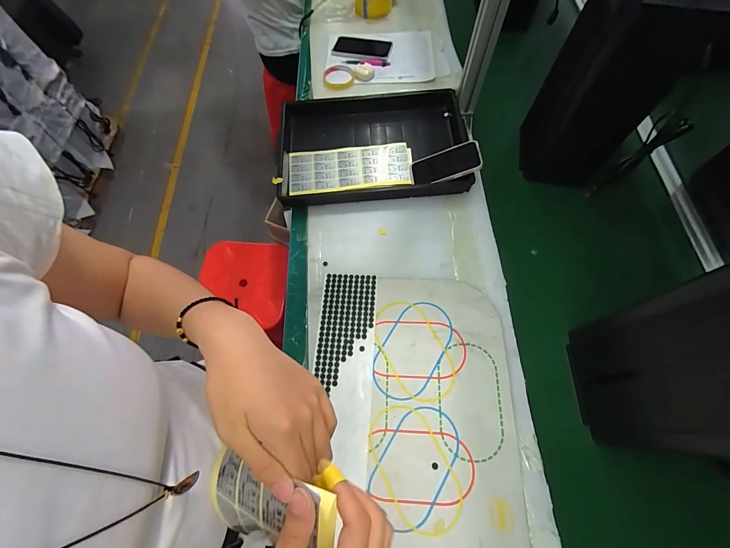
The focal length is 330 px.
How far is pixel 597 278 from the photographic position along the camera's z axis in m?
0.773

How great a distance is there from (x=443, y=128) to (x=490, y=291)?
441mm

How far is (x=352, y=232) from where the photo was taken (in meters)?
0.715

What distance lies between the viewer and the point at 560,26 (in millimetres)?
952

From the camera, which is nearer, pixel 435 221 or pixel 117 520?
pixel 117 520

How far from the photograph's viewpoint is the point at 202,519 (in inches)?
11.66

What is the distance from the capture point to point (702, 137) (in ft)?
3.332

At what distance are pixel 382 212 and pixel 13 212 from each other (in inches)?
23.50

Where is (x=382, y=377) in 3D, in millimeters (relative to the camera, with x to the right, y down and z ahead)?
(32, 184, 592)

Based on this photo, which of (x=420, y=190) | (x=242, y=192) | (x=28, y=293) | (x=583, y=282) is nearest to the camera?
(x=28, y=293)

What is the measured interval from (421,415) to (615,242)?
0.581 metres

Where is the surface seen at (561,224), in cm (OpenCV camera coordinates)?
(46.2, -11.8, 78.3)

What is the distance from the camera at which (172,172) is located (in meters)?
1.777

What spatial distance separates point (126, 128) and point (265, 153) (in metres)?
0.742

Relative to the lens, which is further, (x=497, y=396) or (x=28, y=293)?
(x=497, y=396)

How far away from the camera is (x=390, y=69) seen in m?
0.904

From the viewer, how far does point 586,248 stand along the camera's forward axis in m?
0.775

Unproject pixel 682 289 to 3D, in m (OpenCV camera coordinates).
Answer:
(0.374, 0.018, 0.392)

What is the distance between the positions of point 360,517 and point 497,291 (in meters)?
0.517

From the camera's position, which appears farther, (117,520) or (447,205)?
(447,205)

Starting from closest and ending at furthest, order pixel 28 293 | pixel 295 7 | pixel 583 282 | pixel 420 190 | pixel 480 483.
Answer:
pixel 28 293 → pixel 480 483 → pixel 420 190 → pixel 583 282 → pixel 295 7

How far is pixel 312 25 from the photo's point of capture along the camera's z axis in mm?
1024

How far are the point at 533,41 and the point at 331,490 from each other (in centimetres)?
125.5
